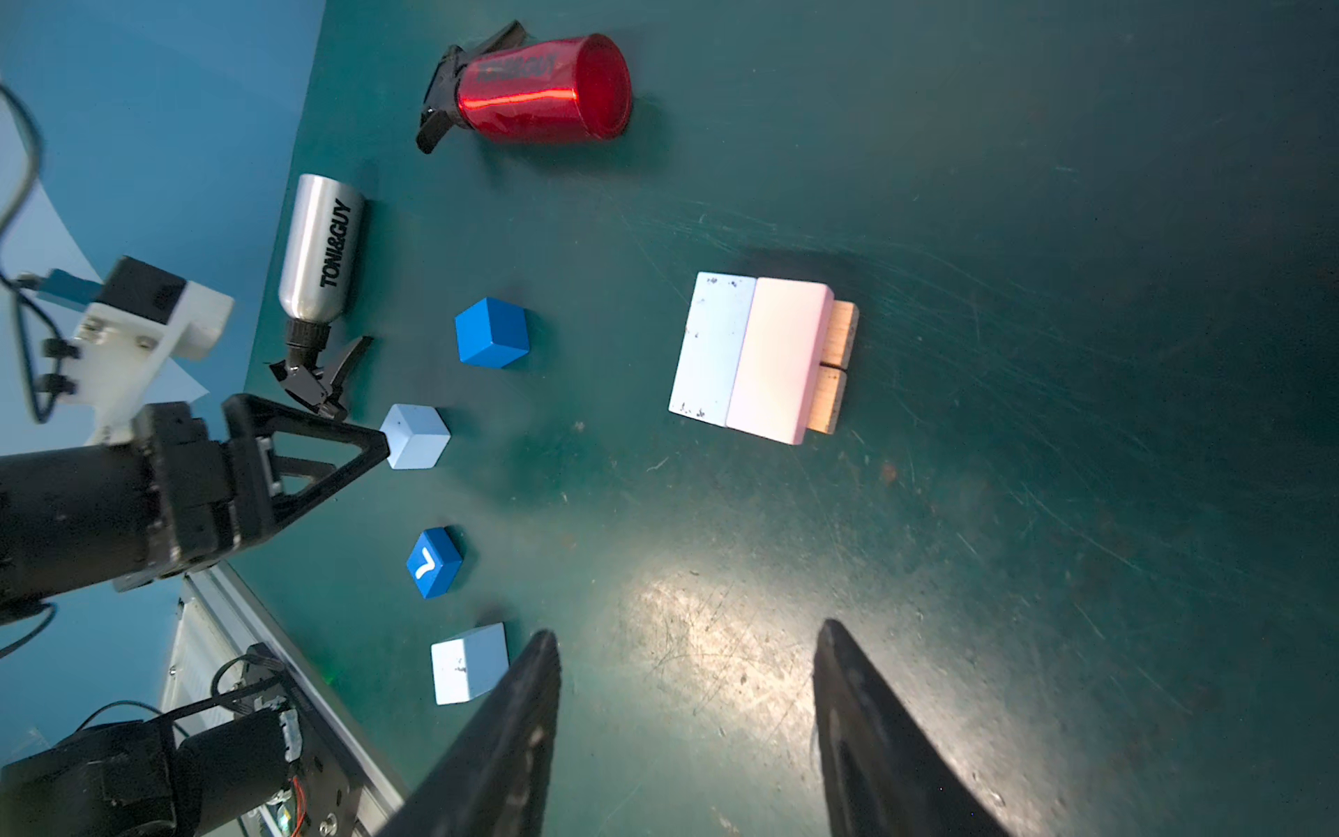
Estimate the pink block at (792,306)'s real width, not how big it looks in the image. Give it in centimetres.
3.1 centimetres
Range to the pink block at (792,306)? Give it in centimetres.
18.8 centimetres
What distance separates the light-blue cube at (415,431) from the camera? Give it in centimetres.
31.3 centimetres
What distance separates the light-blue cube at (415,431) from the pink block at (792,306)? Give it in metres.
0.259 metres
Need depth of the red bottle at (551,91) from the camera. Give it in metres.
0.250 metres
